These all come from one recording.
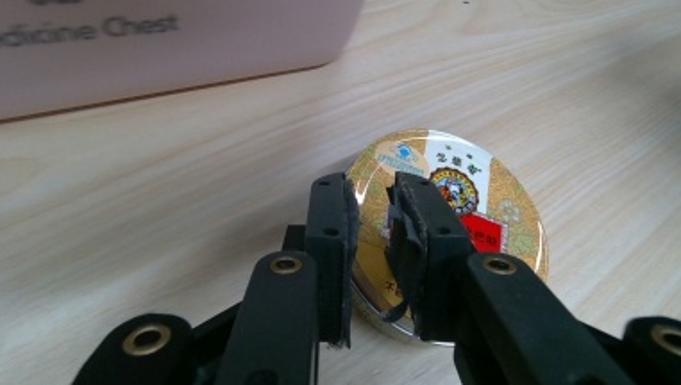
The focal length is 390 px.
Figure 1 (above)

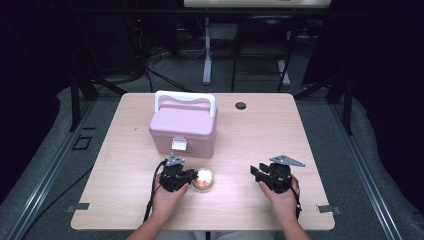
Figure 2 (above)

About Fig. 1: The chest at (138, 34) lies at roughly 113 mm from the camera.
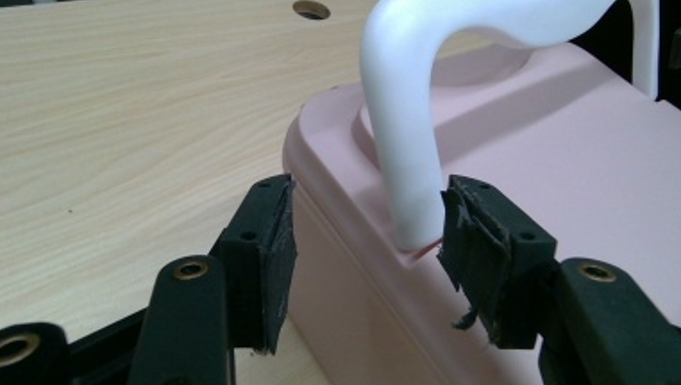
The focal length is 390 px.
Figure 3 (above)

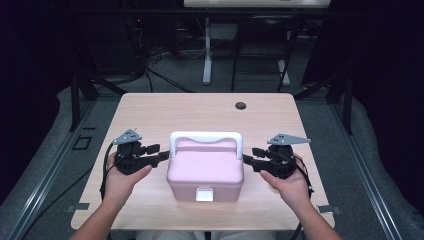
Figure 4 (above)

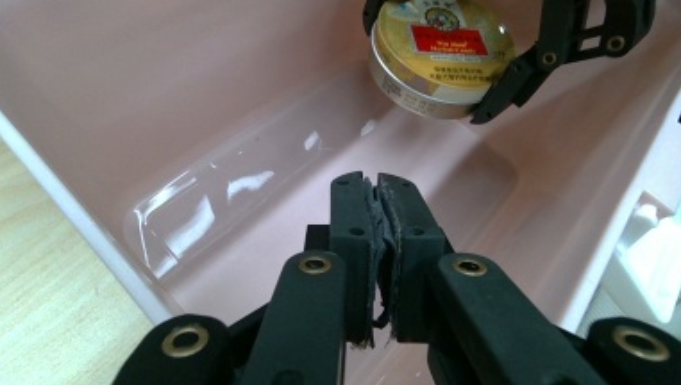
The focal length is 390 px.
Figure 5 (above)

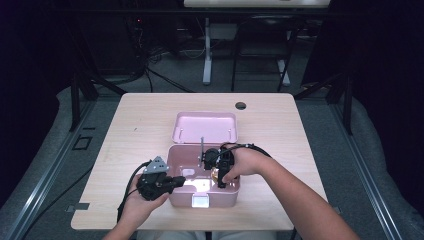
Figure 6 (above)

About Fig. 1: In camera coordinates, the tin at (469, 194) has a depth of 112 mm.
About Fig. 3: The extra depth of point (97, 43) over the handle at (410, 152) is 270 mm.
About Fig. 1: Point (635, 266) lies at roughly 163 mm from the camera.
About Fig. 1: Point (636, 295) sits 156 mm from the camera.
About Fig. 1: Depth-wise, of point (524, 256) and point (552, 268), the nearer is point (524, 256).
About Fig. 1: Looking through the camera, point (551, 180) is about 174 mm away.
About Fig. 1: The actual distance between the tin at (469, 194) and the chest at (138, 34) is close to 108 mm.
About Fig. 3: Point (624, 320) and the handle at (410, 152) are 56 mm apart.
